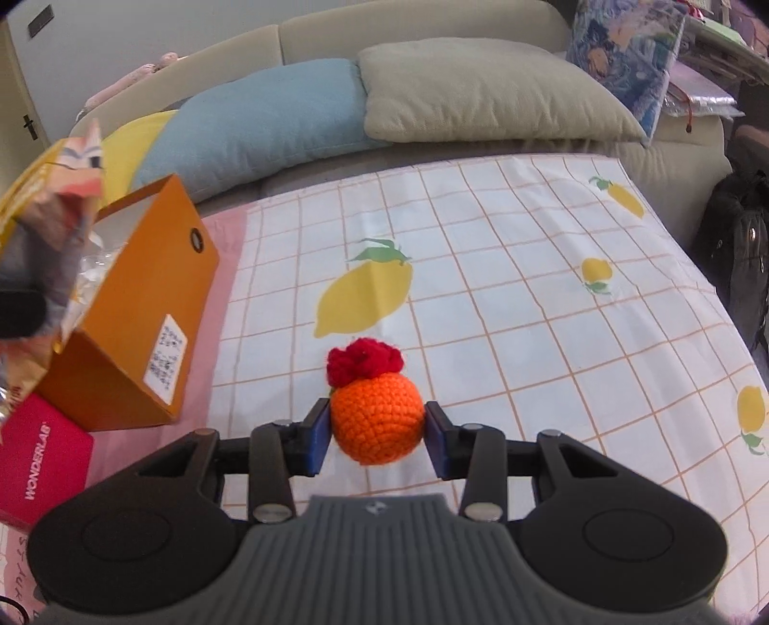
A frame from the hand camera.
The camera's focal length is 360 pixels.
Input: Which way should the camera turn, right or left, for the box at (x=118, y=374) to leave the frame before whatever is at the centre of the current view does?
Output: right
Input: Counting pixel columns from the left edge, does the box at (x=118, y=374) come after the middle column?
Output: no
